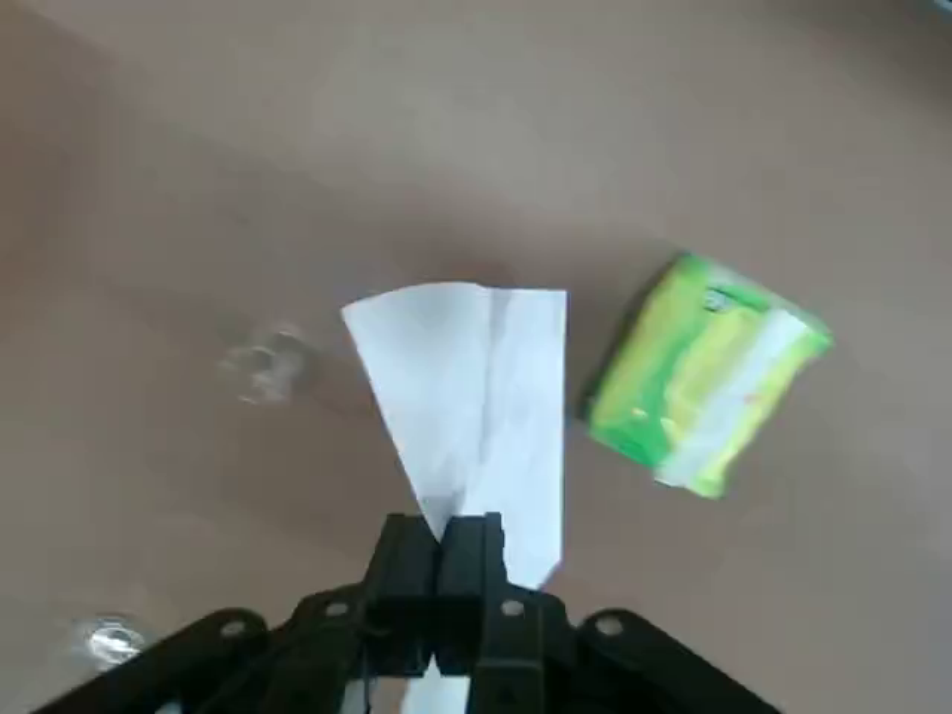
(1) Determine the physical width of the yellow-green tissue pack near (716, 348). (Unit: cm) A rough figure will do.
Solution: 10
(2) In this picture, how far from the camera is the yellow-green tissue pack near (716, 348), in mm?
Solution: 334
